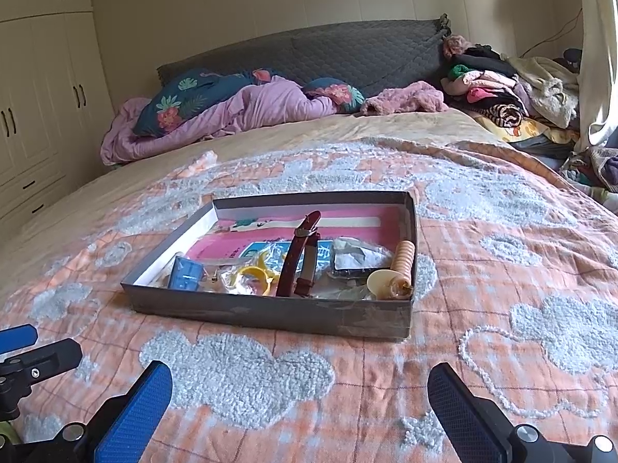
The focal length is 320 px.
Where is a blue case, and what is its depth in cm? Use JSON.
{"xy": [186, 274], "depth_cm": 30.8}
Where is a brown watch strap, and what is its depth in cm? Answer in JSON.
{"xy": [292, 260], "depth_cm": 27.5}
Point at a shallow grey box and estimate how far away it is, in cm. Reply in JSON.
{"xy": [271, 312], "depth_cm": 26.7}
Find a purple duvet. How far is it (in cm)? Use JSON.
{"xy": [250, 109], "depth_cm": 143.8}
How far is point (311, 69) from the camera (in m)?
1.767
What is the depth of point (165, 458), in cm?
18.9
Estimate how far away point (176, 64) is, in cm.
194.8
